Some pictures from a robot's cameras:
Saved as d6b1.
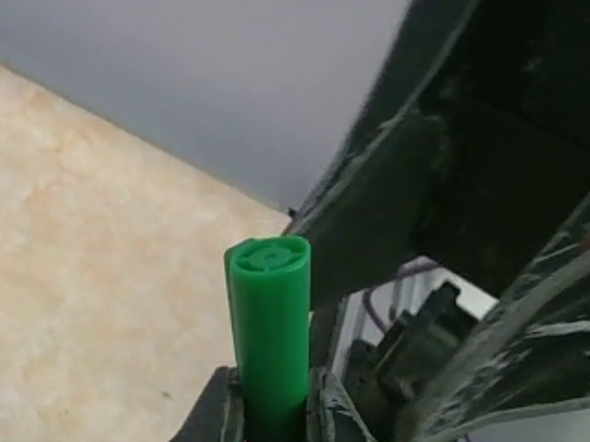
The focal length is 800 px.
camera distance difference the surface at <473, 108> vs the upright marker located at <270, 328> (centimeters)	9.7
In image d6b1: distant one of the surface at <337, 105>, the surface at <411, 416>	surface at <337, 105>
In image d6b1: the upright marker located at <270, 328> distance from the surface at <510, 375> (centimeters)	8.0
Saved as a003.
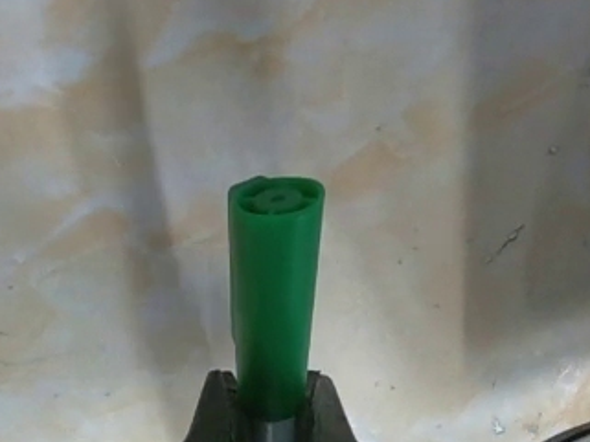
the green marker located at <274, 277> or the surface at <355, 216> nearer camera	green marker located at <274, 277>
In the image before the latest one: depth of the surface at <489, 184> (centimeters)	21.8
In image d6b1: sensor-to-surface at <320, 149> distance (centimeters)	83.6
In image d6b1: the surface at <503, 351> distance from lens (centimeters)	16.9
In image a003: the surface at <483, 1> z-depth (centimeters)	14.5
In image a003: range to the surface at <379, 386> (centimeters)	17.4
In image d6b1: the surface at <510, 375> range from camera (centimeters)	17.8
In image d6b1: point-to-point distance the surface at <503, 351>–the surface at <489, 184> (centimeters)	6.2
